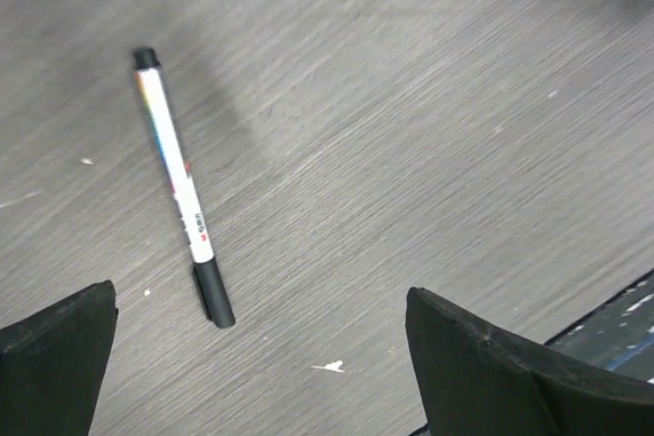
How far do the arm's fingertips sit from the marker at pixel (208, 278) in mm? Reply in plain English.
Distance is 105 millimeters.
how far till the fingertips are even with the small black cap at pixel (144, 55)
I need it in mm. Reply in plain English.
It's 105 millimeters.
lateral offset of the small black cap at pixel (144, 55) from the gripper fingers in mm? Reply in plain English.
For the small black cap at pixel (144, 55): 48 millimeters to the left.
